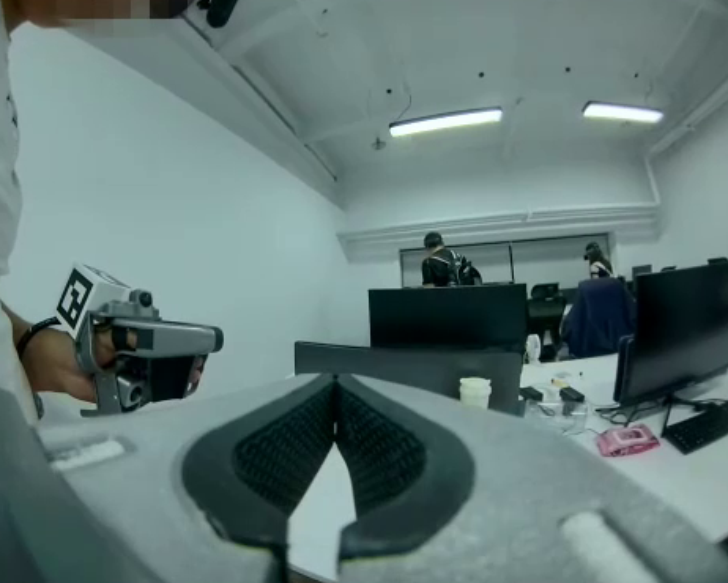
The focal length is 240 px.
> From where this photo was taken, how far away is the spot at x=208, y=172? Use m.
around 1.41 m
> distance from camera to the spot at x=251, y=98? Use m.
around 1.82 m
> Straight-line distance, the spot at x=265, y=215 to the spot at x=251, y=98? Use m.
around 1.33 m
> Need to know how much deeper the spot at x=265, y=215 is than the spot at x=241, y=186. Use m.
around 0.32 m
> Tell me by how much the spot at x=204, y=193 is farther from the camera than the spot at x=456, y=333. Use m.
around 0.45 m
